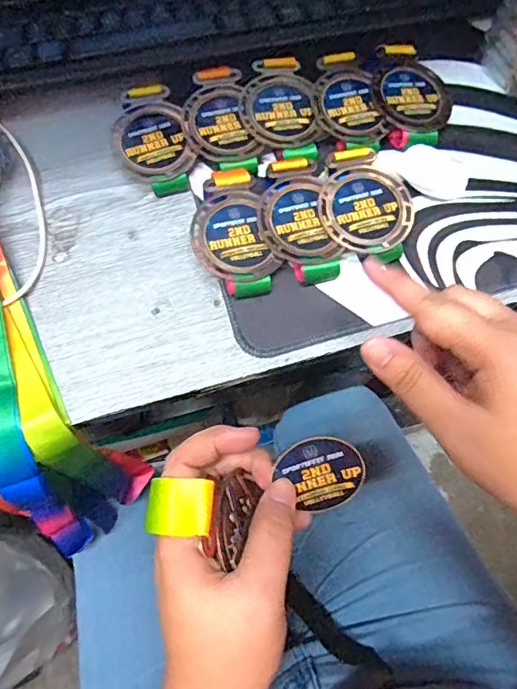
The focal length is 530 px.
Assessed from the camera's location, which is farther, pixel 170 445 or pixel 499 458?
pixel 170 445

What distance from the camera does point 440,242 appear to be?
15.05 inches

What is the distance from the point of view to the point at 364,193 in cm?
36.9

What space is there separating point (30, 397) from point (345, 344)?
0.208 meters

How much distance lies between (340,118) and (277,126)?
49 mm

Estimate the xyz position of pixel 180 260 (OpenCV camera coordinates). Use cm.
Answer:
(-5.6, -6.0, 37.8)

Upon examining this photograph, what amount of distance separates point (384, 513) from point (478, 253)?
262 mm

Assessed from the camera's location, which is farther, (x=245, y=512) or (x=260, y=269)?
(x=260, y=269)

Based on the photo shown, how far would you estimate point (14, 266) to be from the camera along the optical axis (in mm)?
368

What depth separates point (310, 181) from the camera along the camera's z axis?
36.8 centimetres

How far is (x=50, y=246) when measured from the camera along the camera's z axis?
37.7 centimetres

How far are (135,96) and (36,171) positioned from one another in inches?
3.70

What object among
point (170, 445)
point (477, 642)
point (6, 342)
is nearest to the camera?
point (6, 342)

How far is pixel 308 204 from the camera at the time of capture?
1.198ft

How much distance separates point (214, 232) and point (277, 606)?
232 millimetres

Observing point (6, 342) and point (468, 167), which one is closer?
point (6, 342)

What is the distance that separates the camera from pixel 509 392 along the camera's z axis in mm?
227

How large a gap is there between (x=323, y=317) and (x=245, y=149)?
13.7cm

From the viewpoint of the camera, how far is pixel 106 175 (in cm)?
39.6

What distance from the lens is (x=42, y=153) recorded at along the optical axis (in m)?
0.400

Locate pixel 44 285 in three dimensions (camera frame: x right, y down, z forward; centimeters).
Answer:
(-14.9, -4.1, 36.6)

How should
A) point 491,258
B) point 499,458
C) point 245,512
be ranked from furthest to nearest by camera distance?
1. point 491,258
2. point 245,512
3. point 499,458

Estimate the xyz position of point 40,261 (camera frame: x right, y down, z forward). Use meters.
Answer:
(-0.154, -0.058, 0.372)
